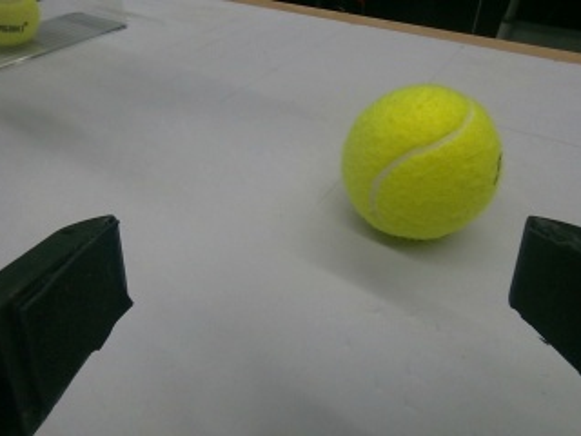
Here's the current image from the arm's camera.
- I'm wondering whether the ball is less wide than 3 cm.
Options: No | Yes
- No
- Between the ball and the tray, what's closest to the camera?
Options: the tray | the ball
- the ball
- How far from the tray at (9, 49) is the ball at (420, 162)?
Options: 40.5 cm | 20.7 cm | 10.5 cm
- 40.5 cm
